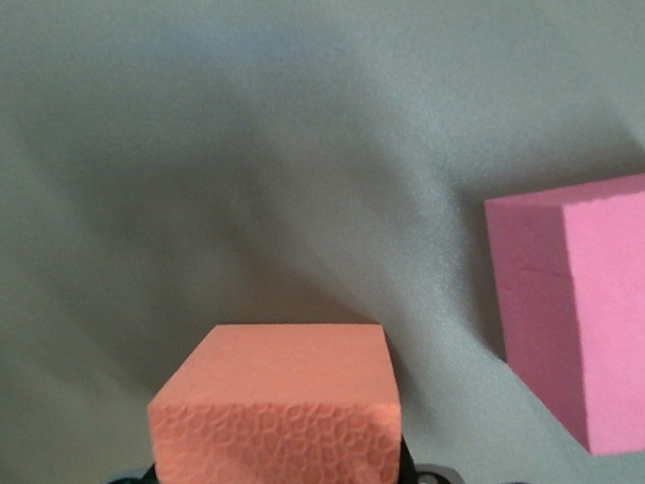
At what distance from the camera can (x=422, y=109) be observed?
155 mm

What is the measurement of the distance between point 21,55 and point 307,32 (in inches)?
3.80

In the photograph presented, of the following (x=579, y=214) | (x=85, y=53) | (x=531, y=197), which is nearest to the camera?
(x=579, y=214)

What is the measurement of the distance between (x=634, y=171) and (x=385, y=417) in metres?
0.118

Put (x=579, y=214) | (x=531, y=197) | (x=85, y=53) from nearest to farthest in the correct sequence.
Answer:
(x=579, y=214) → (x=531, y=197) → (x=85, y=53)

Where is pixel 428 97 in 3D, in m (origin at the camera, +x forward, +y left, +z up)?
(0.154, -0.034, 0.046)

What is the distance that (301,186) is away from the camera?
160 millimetres

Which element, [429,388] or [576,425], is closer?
[576,425]

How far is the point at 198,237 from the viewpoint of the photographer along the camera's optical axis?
16.5cm

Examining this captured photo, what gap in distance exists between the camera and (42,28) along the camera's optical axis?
0.160m

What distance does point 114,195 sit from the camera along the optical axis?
0.540 feet

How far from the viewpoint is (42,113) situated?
0.535ft

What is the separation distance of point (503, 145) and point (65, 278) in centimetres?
15.8

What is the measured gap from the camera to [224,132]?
0.160m

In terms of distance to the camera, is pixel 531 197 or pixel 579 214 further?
pixel 531 197

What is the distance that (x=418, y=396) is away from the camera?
166mm

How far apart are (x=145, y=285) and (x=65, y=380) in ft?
0.162

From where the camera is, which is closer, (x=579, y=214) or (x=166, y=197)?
(x=579, y=214)

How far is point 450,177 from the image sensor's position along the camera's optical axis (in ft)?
0.514

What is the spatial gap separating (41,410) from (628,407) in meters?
0.192

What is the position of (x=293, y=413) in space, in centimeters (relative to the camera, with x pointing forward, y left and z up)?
(10.3, 0.7, -3.8)

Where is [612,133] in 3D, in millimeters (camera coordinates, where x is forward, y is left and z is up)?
(152, -92, 35)

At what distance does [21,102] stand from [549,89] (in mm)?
175
